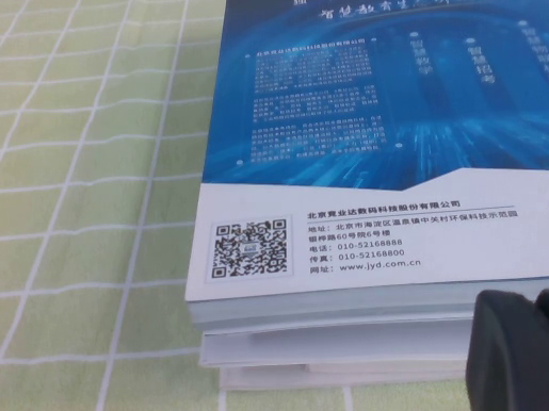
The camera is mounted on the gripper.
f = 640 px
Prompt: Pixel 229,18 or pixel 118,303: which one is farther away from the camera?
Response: It would be pixel 229,18.

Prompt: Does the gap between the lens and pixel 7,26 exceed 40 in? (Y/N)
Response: N.

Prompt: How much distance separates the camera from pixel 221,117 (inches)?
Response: About 12.0 in from the camera.

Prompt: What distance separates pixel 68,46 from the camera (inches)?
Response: That's 20.0 in.

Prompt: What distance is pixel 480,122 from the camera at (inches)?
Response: Pixel 480,122 sits about 10.7 in away.

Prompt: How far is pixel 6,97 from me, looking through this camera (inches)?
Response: 18.0 in from the camera.

